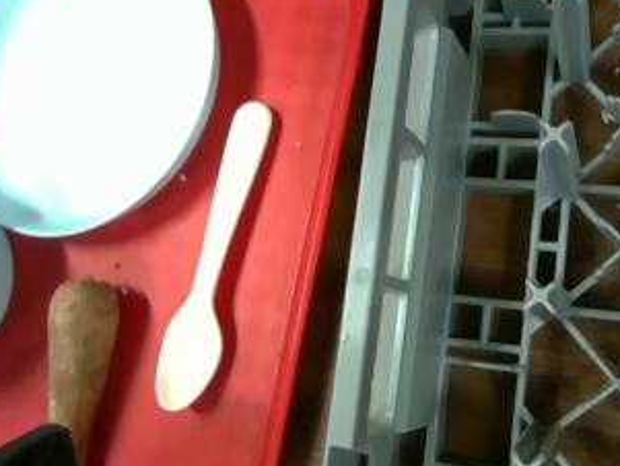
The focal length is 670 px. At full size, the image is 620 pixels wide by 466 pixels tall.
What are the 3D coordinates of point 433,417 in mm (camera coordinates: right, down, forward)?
(53, 78, 281)

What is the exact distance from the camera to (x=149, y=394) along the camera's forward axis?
358 mm

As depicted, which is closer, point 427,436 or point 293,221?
point 427,436

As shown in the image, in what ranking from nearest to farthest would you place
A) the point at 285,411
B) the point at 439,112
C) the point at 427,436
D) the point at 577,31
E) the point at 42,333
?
the point at 577,31 < the point at 439,112 < the point at 427,436 < the point at 285,411 < the point at 42,333

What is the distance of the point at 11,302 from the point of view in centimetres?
40.7

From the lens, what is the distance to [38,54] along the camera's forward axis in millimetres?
426

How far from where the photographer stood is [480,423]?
0.28 m

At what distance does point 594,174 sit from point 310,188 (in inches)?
5.42

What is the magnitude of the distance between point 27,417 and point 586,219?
12.28 inches

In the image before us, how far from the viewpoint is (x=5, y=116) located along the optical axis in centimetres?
42.9

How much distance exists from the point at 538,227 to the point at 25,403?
29.3 centimetres

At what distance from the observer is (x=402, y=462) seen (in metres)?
0.28

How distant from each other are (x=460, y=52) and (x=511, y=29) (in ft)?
0.11

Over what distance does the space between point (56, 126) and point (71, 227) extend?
7.0 centimetres

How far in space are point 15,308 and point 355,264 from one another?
261 mm

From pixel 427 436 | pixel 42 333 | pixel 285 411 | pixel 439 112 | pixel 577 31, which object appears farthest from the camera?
pixel 42 333

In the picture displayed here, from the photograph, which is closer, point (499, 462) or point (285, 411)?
point (499, 462)

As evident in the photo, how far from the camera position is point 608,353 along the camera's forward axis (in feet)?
0.86

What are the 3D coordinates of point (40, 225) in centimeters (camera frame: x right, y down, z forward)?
(-14.8, -0.4, 39.2)

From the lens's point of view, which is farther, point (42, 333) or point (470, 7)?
point (42, 333)

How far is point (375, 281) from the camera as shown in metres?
0.22

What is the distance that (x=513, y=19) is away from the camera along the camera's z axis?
0.29 meters

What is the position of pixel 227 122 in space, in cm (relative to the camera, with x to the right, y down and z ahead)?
(-4.3, -5.9, 36.5)
